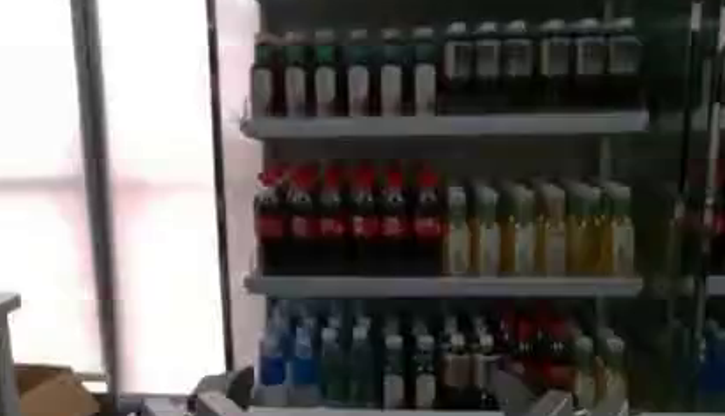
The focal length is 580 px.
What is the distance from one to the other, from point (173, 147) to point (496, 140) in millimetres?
1068

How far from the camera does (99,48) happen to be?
1.937 meters

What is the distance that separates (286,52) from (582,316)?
0.974 meters

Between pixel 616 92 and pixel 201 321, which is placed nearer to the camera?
pixel 616 92

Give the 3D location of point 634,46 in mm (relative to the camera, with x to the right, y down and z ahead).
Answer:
(584, -347, 1291)

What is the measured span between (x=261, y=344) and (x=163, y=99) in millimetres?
997

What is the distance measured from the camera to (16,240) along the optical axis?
6.752 feet

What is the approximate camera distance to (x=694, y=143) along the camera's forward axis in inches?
44.54

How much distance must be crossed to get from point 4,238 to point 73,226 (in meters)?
0.277

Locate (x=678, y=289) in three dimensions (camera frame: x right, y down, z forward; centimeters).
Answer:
(63.6, 16.7, 118.7)

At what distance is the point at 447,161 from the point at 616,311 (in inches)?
22.65

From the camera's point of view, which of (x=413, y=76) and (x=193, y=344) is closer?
(x=413, y=76)

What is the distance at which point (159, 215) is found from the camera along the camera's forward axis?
1.999 m

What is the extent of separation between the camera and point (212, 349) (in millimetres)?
2048

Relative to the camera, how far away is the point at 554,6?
5.192ft

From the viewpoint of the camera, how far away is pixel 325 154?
1.622 metres

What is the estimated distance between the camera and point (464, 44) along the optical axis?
129.9cm

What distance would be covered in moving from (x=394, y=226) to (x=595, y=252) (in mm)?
455

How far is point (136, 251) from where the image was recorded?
2.018 m

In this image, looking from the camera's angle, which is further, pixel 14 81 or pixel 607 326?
pixel 14 81

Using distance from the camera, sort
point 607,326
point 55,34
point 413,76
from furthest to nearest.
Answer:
point 55,34, point 607,326, point 413,76

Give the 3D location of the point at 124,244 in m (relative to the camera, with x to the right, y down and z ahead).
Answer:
(-0.842, 0.128, 2.017)

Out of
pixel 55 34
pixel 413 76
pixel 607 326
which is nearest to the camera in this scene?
pixel 413 76
